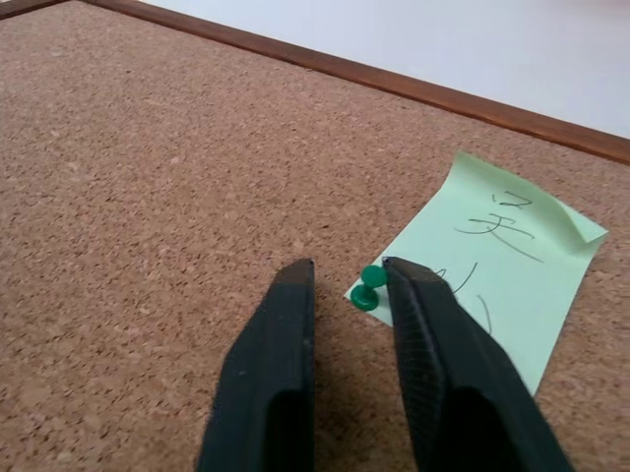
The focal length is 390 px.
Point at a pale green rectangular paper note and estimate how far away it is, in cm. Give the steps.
Location: (510, 248)
Opposite edges: (428, 203), (567, 310)
Size in pixels = √((567 - 428)² + (310 - 203)²) = 175 px
Real size ≈ 5.2 cm
Depth = focal length · real size / size in pixels = 390 · 5.2 / 175 = 11.6 cm
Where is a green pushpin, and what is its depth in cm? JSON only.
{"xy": [364, 297], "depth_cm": 10.4}
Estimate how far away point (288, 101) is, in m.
0.175
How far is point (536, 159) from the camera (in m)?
0.154
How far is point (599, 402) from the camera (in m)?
0.089
